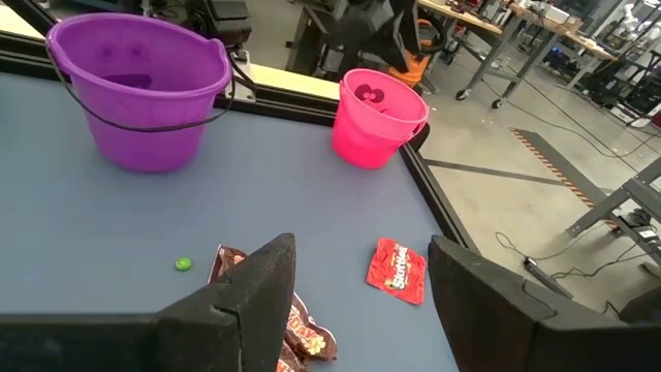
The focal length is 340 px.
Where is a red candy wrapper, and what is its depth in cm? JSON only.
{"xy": [396, 274], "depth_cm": 41.8}
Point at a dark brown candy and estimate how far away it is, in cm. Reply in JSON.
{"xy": [311, 339], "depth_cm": 30.9}
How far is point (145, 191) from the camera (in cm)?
38.0
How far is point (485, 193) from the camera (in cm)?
235.4
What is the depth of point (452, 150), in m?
2.665
